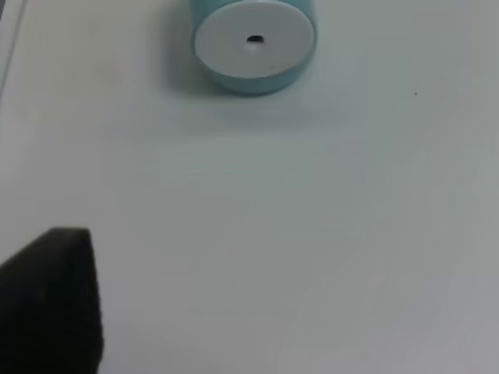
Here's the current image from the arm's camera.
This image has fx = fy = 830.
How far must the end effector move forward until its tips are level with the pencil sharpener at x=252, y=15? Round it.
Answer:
~27 centimeters
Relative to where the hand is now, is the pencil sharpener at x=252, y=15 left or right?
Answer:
Left
